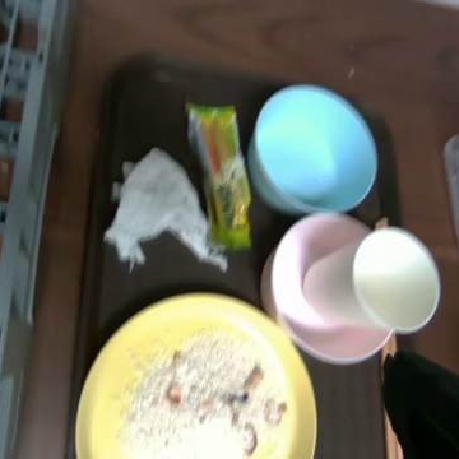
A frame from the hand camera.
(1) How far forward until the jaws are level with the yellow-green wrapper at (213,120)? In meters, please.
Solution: 0.316 meters
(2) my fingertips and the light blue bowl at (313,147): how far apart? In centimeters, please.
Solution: 36.2 centimeters
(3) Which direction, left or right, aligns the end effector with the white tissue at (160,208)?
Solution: Left
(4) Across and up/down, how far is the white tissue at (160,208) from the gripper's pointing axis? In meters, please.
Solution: 0.019 meters to the left, 0.058 meters down
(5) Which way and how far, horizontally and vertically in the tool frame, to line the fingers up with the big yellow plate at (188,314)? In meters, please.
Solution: 0.003 meters to the right, 0.136 meters down
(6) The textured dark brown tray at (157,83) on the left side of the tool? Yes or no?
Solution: Yes
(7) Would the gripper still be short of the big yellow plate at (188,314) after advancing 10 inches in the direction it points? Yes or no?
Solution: No
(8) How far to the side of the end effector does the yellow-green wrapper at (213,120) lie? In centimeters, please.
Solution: 2.7 centimeters to the right
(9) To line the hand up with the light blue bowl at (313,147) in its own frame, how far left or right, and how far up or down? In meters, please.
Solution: 0.128 meters to the right, 0.035 meters down
